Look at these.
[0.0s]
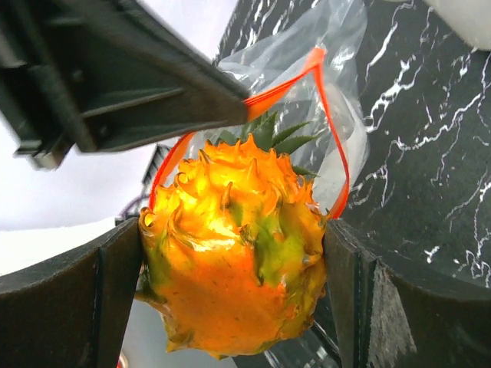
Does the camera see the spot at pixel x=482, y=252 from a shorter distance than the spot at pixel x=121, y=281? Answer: no
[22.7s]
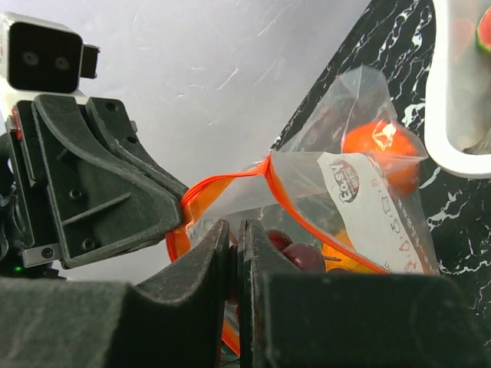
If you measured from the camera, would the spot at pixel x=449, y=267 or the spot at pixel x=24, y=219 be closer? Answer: the spot at pixel x=24, y=219
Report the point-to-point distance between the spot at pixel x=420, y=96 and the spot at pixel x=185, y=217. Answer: 0.45 m
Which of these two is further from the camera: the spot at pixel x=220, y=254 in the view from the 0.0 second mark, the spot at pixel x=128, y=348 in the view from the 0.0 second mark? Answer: the spot at pixel x=128, y=348 in the view from the 0.0 second mark
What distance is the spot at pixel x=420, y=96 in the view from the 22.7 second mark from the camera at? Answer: 0.47 m
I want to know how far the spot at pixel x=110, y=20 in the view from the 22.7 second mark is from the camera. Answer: 0.55 m
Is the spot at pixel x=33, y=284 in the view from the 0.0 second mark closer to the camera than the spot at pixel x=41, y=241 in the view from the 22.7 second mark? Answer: yes
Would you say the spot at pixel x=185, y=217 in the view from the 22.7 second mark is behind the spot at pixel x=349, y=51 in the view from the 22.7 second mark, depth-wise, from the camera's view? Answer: no
